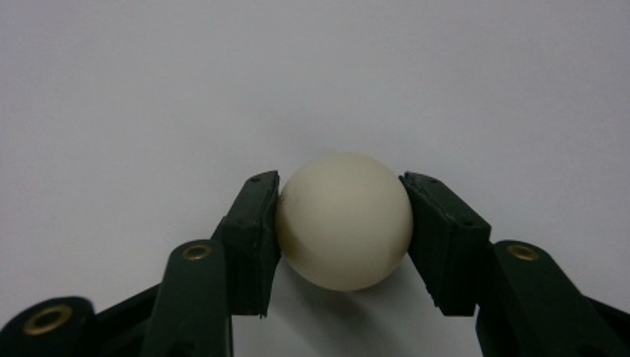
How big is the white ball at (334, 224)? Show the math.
True size ≈ 3.4 cm
Opposite edges: (279, 243), (408, 200)
Size in the image = √((408 − 279)² + (243 − 200)²) = 136 px
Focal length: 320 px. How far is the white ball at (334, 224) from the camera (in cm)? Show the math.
Distance = focal length × true size ÷ size in the image = 320 × 3.4 ÷ 136 = 8.0 cm
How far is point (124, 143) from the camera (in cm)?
12.9
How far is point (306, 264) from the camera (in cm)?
7.6
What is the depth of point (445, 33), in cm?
16.8
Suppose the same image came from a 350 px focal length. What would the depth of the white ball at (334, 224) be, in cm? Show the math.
Distance = focal length × true size ÷ size in the image = 350 × 3.4 ÷ 136 = 8.8 cm
